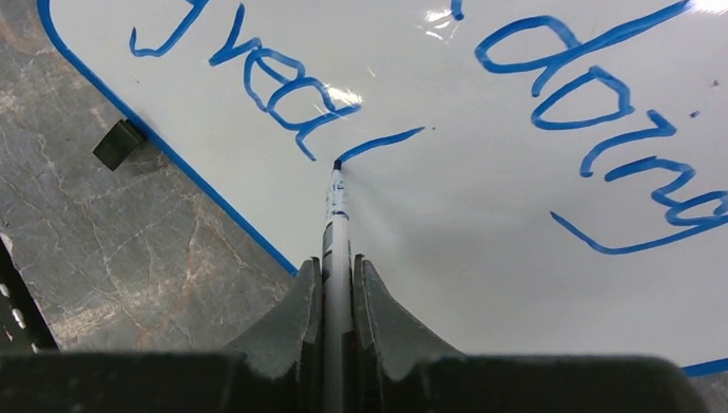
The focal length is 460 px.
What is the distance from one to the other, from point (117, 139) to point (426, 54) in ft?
0.47

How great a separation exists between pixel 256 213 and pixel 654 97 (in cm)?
16.4

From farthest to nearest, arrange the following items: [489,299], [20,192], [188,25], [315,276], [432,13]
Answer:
[20,192] → [489,299] → [188,25] → [432,13] → [315,276]

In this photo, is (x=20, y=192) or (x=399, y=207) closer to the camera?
(x=399, y=207)

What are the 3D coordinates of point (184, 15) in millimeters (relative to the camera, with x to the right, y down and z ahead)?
(-69, -73, 172)

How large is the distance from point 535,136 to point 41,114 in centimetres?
23.0

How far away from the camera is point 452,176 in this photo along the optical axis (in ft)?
0.57

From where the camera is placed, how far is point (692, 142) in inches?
5.61

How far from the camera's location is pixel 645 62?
135 mm

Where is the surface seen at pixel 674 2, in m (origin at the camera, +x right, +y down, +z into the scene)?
(0.083, -0.054, 0.125)

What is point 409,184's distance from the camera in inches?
7.18

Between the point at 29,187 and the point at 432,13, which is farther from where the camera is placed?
the point at 29,187

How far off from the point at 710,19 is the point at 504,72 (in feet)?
0.17

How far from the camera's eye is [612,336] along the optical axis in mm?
192

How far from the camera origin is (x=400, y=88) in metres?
0.16

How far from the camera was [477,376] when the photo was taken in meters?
0.03

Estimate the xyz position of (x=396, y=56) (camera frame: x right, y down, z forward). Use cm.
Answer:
(1.1, -5.1, 15.6)

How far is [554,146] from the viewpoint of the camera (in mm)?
156

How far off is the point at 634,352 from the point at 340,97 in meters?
0.16

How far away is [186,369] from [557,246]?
169mm

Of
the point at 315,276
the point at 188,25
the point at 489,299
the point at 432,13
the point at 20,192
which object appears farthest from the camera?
the point at 20,192

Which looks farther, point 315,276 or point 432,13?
point 432,13

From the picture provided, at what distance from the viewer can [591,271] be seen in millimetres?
179
